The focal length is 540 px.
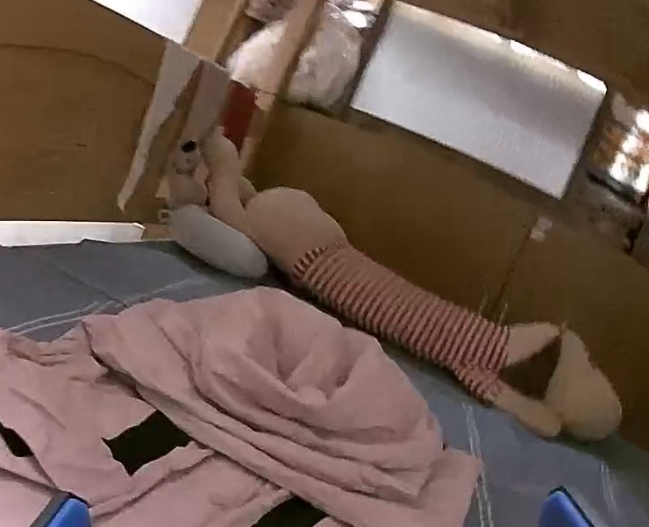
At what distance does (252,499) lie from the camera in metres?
0.440

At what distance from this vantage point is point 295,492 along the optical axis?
463 millimetres

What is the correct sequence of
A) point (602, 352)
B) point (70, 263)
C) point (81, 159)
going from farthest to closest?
point (602, 352), point (81, 159), point (70, 263)

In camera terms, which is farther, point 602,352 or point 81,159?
point 602,352

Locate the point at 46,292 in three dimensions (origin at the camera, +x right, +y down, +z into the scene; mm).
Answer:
(-410, 32, 721)

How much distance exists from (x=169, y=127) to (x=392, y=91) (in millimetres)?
734

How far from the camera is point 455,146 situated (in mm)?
1561

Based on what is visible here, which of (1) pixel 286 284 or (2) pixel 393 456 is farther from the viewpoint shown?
(1) pixel 286 284

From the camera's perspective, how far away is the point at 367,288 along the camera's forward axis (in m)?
1.246

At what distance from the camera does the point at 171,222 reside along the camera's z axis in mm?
1287

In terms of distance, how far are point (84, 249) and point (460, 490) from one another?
2.678 ft

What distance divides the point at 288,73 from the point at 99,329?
124.0 centimetres

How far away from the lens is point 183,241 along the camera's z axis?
4.154ft

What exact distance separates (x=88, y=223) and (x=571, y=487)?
1.077m

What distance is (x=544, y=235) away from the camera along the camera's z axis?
1432 mm

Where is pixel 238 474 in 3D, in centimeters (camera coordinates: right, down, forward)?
(-8.1, 19.6, 47.2)

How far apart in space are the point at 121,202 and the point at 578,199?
126.7 cm

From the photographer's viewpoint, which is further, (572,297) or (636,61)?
(572,297)

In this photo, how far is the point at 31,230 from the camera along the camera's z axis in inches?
36.52

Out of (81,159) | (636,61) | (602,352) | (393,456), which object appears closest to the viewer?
(393,456)

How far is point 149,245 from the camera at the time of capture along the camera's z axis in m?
1.208

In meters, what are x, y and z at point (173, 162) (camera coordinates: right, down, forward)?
(-0.362, -0.250, 1.255)

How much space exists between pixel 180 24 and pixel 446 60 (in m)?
1.923
